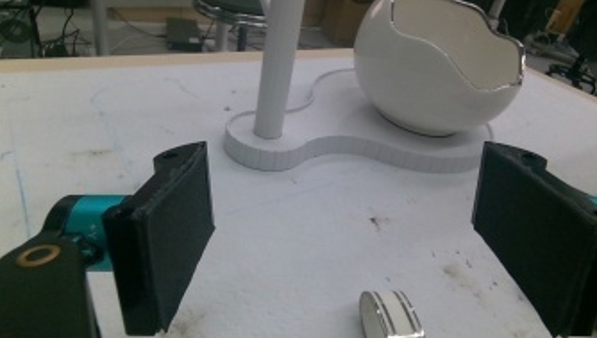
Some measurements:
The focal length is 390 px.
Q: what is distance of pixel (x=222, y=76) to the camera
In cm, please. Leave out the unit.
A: 37.0
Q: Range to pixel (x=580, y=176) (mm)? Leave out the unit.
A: 338
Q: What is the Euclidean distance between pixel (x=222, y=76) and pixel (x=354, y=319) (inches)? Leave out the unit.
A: 10.5
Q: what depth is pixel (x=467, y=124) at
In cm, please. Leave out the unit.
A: 28.8
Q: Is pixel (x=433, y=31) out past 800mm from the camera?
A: no
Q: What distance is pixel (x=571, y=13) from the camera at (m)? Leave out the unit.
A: 3.422
